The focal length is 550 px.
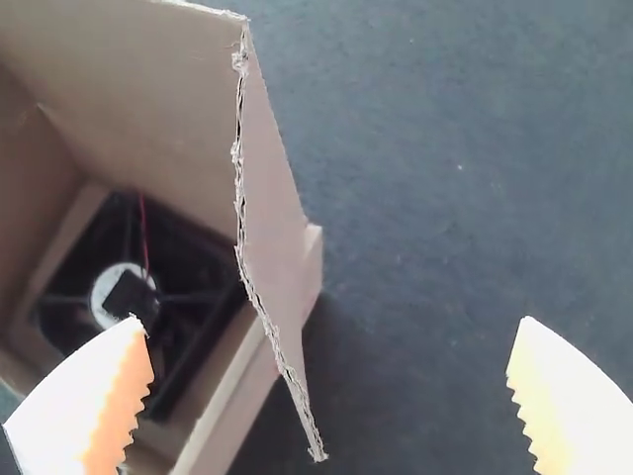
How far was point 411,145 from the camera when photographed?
1.103 feet

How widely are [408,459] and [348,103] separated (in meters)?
0.225

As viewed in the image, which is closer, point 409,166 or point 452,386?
point 452,386

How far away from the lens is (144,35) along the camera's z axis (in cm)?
15.7

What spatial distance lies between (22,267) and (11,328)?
0.040m

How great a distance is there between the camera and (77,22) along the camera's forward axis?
0.164m

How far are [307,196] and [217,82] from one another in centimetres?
16.1

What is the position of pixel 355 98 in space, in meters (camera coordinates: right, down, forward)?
(0.021, -0.100, 0.351)

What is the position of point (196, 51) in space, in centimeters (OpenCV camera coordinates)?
(-3.9, -6.1, 15.4)

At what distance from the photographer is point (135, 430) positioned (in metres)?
0.266

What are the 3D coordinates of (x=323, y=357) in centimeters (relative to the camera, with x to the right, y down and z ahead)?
(0.0, 5.7, 28.5)

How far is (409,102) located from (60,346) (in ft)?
0.881

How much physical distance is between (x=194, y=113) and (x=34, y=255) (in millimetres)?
177

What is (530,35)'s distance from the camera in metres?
0.383

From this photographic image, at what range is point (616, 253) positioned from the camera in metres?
0.308

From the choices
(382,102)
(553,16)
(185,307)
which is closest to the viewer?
(185,307)

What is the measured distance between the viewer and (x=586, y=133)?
0.345 metres

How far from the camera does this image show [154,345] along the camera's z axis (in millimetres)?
262

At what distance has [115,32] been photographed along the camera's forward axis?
0.530ft

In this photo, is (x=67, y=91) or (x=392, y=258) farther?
(x=392, y=258)

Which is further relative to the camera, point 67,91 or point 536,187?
point 536,187

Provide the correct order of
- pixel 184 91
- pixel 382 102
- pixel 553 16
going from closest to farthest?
pixel 184 91, pixel 382 102, pixel 553 16

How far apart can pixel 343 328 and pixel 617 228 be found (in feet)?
0.643
